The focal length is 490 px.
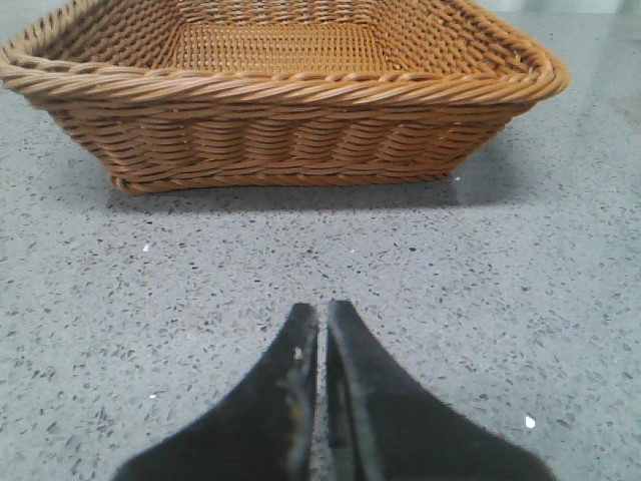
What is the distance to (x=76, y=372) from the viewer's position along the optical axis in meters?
0.154

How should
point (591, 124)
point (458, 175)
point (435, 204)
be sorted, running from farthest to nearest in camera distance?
1. point (591, 124)
2. point (458, 175)
3. point (435, 204)

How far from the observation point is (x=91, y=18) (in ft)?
0.871

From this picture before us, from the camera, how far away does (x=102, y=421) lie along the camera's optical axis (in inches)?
5.57

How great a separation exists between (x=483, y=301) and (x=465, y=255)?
0.027 m

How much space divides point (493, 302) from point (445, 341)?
30 mm

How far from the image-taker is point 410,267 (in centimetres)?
20.2

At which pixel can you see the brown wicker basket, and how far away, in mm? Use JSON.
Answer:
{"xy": [280, 101], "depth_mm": 185}

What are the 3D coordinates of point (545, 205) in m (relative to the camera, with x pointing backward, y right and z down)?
(-0.244, 0.110, -0.007)

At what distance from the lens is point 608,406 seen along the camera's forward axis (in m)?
0.153

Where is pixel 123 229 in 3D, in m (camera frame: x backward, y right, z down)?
(-0.212, -0.084, 0.004)

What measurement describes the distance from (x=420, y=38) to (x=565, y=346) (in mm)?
245

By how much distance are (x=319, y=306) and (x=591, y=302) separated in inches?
4.10

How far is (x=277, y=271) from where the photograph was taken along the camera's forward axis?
19.6 cm

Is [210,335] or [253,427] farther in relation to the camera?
[210,335]

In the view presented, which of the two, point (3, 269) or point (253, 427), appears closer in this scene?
point (253, 427)

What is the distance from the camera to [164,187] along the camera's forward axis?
0.232 meters

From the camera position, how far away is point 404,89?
186 mm
